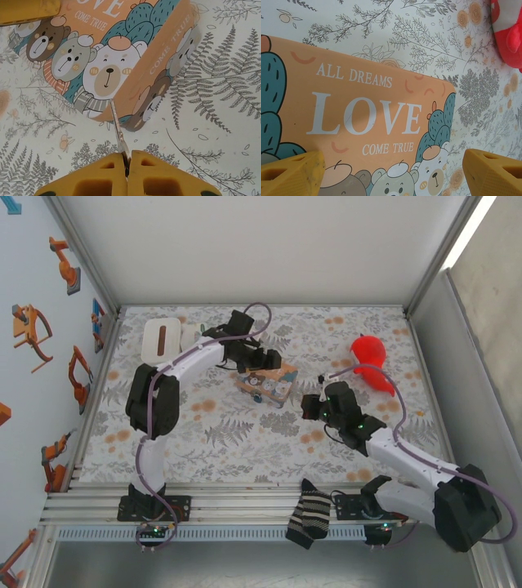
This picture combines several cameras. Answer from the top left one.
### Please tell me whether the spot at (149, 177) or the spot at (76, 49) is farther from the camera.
The spot at (76, 49).

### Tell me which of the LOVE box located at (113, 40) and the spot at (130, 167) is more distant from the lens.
The LOVE box located at (113, 40).

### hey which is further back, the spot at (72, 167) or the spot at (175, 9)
The spot at (72, 167).

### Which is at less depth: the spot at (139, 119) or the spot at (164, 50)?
The spot at (164, 50).

